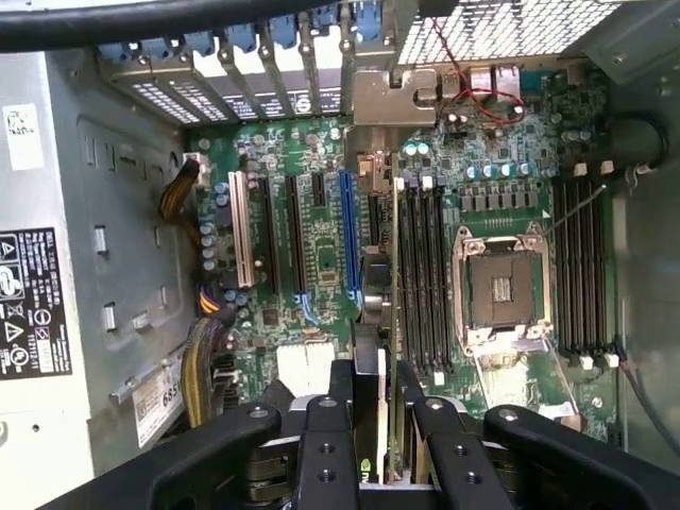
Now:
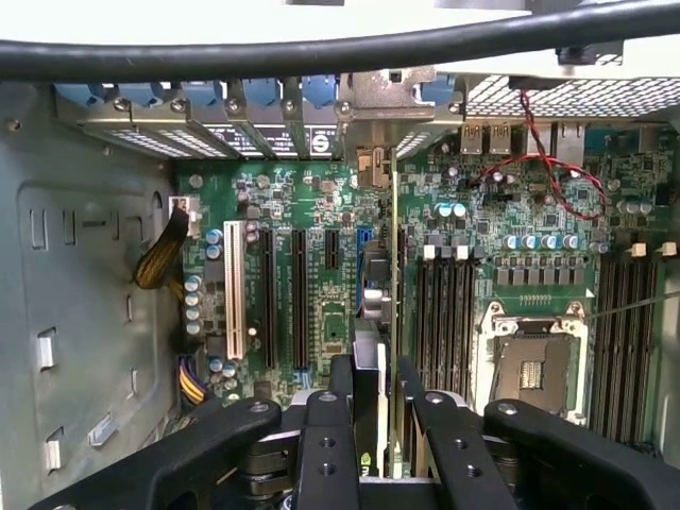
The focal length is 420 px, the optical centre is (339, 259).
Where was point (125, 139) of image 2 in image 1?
[147, 97]
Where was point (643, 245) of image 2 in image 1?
[583, 165]
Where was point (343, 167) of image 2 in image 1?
[323, 122]
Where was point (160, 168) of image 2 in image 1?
[175, 134]
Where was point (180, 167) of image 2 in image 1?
[191, 133]
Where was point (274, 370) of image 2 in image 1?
[278, 297]
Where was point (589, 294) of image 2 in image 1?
[545, 215]
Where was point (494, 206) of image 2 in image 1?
[454, 145]
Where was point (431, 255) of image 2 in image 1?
[401, 187]
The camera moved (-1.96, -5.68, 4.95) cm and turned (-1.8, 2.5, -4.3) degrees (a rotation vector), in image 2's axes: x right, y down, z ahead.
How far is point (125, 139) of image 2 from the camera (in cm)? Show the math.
Match in image 1: (147, 97)
Lens distortion: small
Without the rotation = (147, 97) rotated by (1.8, -2.5, 4.3) degrees = (135, 63)
Shift in y = 63 - 139 = -76 px
Pixels from centre = 63 - 259 = -196 px
Depth = (focal length * move down - pixels from centre * move ahead) / shift = (420 * (-5.68) - (-196) * 4.95) / (-76) = (-2385.6 - (-970.2)) / (-76) = -1415.4 / (-76) = 18.6 cm
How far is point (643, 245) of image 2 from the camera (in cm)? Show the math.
Match in image 1: (583, 165)
Lens distortion: small
Without the rotation = (583, 165) rotated by (1.8, -2.5, 4.3) degrees = (567, 171)
Shift in x = 567 - 643 = -76 px
Pixels from centre = 567 - 339 = 228 px
Depth = (focal length * move right - pixels from centre * move ahead) / shift = (420 * (-1.96) - 228 * 4.95) / (-76) = (-823.2 - 1128.6) / (-76) = -1951.8 / (-76) = 25.7 cm
